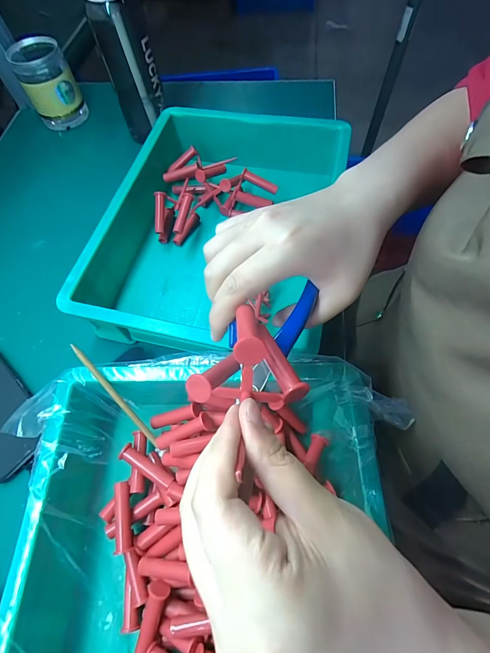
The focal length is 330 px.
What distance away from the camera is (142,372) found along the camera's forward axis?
0.295m

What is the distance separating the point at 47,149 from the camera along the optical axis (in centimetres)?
54.8

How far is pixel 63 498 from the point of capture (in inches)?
10.48

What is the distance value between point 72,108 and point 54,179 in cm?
12.9

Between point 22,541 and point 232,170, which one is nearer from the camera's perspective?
point 22,541

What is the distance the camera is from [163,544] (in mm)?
288

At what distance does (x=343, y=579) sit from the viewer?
0.125 m

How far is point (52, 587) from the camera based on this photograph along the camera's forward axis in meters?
0.252

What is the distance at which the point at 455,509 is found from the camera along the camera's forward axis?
261 mm

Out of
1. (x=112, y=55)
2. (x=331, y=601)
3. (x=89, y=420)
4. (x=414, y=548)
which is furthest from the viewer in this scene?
(x=112, y=55)

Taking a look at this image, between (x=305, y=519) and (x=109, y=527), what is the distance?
224mm

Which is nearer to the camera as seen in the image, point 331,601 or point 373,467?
point 331,601

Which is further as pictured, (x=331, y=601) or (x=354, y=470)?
(x=354, y=470)

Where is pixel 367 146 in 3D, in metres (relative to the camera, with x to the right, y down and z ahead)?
(0.498, -0.748, 1.334)

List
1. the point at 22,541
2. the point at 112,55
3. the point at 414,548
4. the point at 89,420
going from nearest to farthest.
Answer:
the point at 22,541
the point at 89,420
the point at 414,548
the point at 112,55

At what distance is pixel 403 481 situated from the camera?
0.293m

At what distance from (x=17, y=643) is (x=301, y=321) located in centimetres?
28.1

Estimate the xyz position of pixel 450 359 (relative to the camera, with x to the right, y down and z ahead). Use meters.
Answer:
(0.105, 0.016, 0.175)

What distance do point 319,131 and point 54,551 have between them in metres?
0.523

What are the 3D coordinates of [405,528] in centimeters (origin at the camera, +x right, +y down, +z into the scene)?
(14.1, 17.7, 31.1)

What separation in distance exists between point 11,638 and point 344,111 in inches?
74.54

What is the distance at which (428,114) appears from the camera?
298 mm

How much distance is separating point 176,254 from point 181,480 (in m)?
0.278
